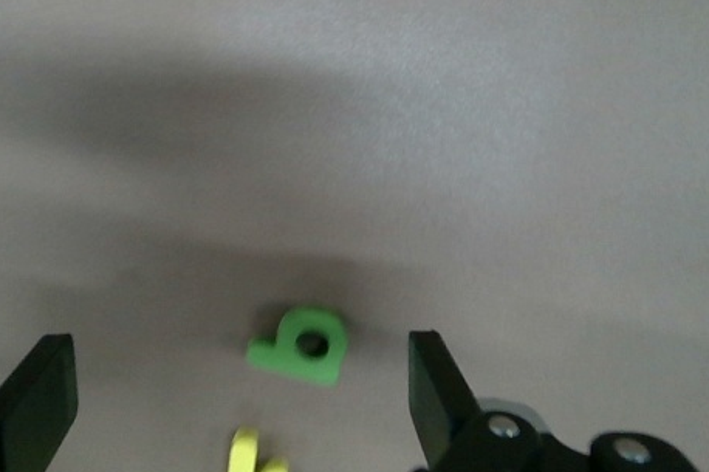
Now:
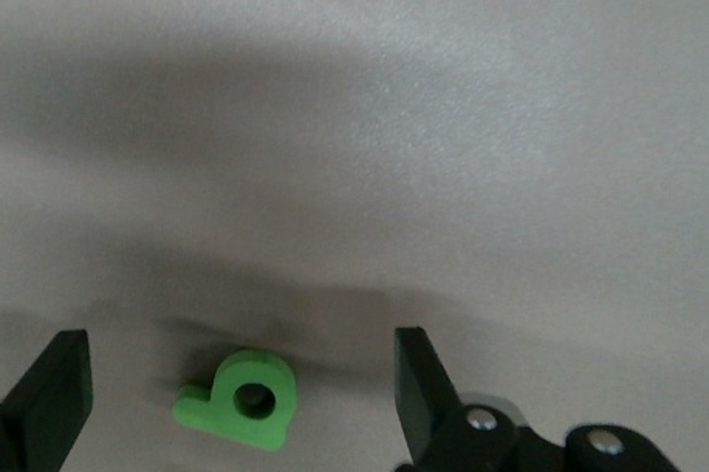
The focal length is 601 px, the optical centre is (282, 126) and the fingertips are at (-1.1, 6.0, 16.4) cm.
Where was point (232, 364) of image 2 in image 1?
[293, 314]
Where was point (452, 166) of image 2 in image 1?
[463, 151]
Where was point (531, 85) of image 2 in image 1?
[524, 83]
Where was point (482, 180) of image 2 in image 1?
[488, 161]
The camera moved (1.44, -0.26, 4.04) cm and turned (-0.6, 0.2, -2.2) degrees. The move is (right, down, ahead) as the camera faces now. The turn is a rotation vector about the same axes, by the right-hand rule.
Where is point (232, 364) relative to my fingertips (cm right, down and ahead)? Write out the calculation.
Same point in image 1: (293, 314)
Lens distortion: small
With the camera's turn undone = (293, 314) rotated by (0.6, -0.2, 2.2) degrees = (284, 307)
Parallax in y = 307 − 364 = -57 px
Pixels from centre = 307 − 126 = 181 px
Depth = (focal length × move down − pixels from centre × move ahead) ÷ parallax = (601 × (-0.26) − 181 × 4.04) ÷ (-57) = (-156.26 − 731.24) ÷ (-57) = -887.5 ÷ (-57) = 15.6 cm
Right of the camera = (x − centre x) × depth ÷ focal length = (232 − 282) × 15.6 ÷ 601 = -1.3 cm
Down from the camera = (y − centre y) × depth ÷ focal length = (364 − 126) × 15.6 ÷ 601 = 6.2 cm
Offset = (right, down, depth) − fingertips = (-1.3, 6.2, 15.6) − (-1.1, 6.0, 16.4) = (-0.2, 0.2, -0.8) cm
If I closed now, would that point be between the fingertips? yes
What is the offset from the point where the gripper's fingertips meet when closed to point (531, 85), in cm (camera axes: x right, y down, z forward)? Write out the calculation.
Same point in image 1: (524, 83)
Lens distortion: small
With the camera's turn undone = (524, 83) rotated by (0.6, -0.2, 2.2) degrees = (523, 86)
Parallax in x = 523 − 531 = -8 px, too small to triangulate
Depth ≈ 16.4 cm
Right of the camera = (x − centre x) × depth ÷ focal length = (531 − 282) × 16.4 ÷ 601 = 6.8 cm
Down from the camera = (y − centre y) × depth ÷ focal length = (85 − 126) × 16.4 ÷ 601 = -1.1 cm
Offset = (right, down, depth) − fingertips = (6.8, -1.1, 16.4) − (-1.1, 6.0, 16.4) = (7.9, -7.1, 0.0) cm
If I closed now, would that point be between the fingertips? no
